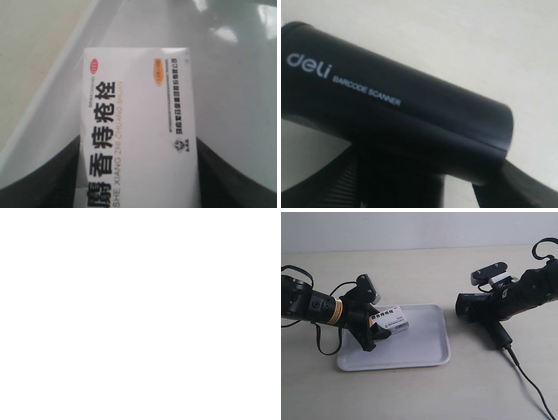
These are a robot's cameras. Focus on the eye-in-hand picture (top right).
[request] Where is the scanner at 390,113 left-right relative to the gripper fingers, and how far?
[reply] Left by 0.010 metres.
